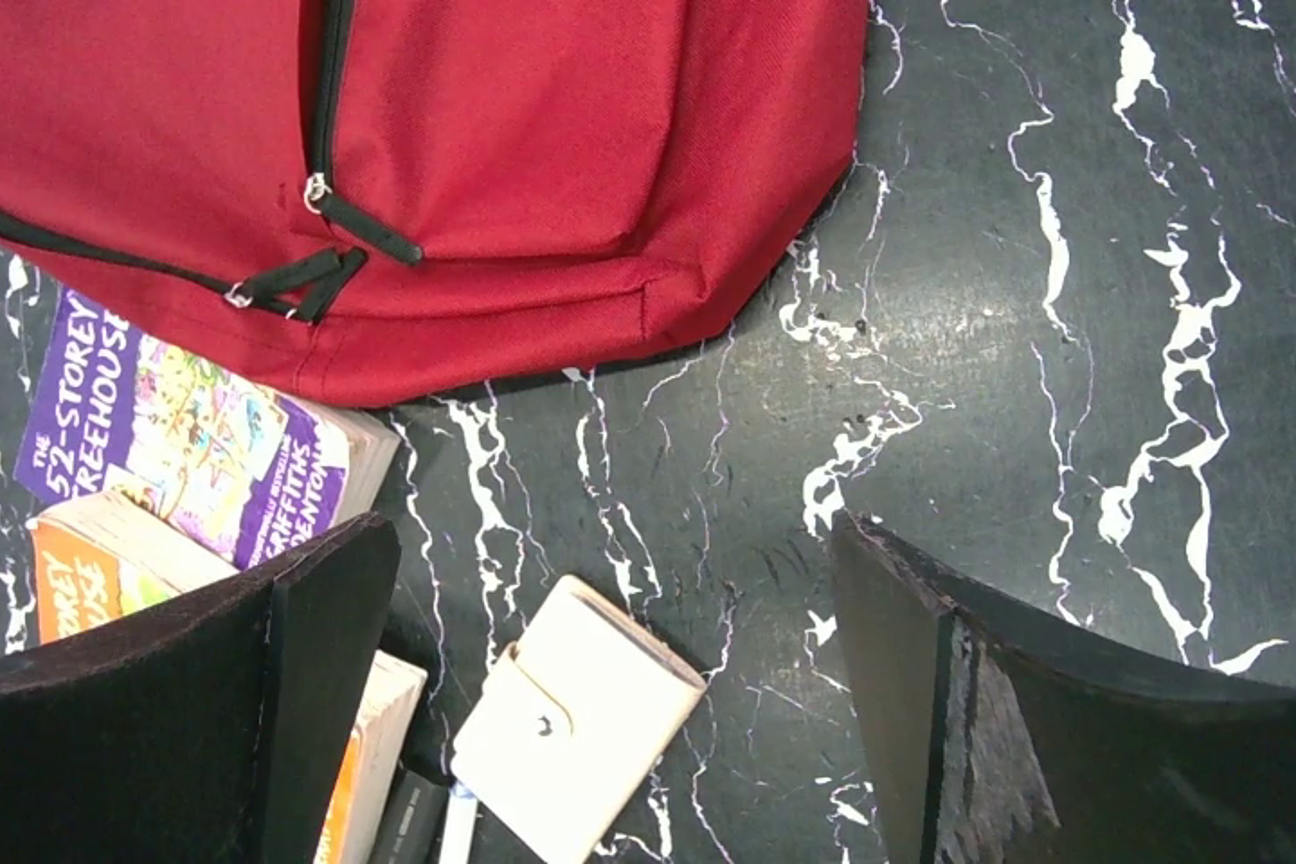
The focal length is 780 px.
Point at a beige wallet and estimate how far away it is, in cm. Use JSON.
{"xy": [591, 692], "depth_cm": 32.5}
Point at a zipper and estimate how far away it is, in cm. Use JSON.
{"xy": [324, 202], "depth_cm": 32.6}
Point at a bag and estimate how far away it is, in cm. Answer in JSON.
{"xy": [405, 198], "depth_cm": 33.1}
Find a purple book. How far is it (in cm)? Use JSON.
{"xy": [155, 427], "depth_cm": 38.7}
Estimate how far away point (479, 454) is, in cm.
36.1
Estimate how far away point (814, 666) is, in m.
0.318
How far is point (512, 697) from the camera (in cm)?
33.5
